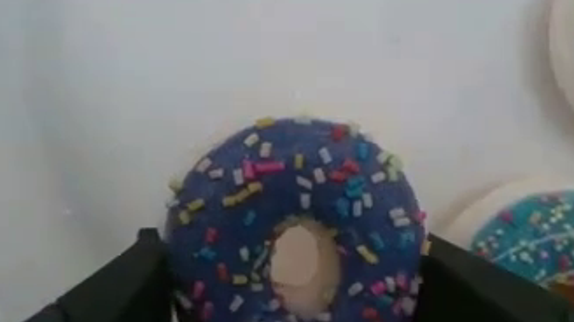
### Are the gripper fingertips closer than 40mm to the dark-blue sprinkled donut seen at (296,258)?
yes

